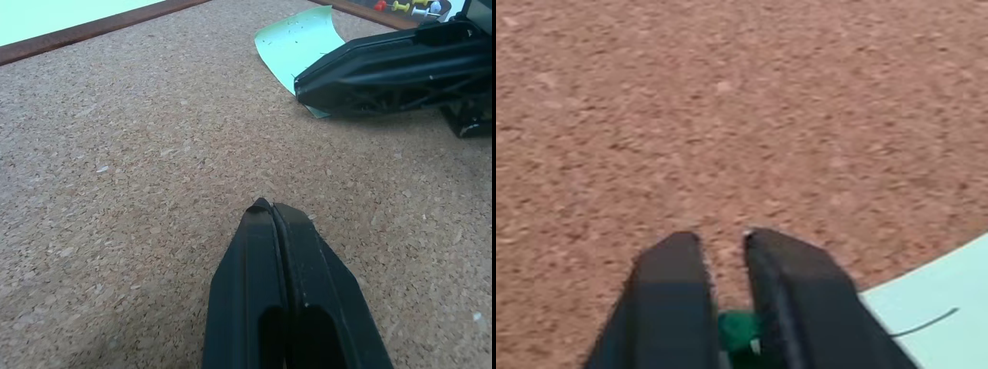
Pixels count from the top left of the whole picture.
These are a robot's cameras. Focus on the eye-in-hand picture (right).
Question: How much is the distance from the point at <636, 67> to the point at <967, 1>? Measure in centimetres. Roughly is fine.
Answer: Roughly 8 centimetres

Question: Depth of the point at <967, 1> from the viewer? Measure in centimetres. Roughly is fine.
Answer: Roughly 18 centimetres

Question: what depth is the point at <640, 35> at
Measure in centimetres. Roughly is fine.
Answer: Roughly 16 centimetres

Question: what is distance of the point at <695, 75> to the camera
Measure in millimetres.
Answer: Roughly 154 millimetres

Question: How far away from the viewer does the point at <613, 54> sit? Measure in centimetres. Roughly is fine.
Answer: Roughly 16 centimetres

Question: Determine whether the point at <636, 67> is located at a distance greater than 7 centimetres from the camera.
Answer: Yes

